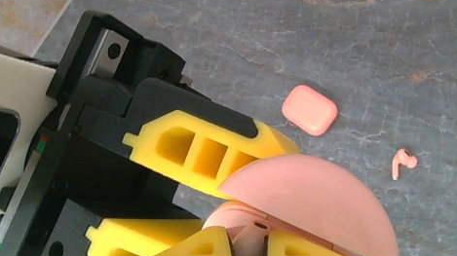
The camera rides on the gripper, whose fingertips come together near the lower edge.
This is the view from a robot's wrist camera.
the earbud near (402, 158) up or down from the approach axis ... Down.
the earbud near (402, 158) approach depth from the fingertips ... 26 centimeters.
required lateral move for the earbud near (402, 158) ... Right.
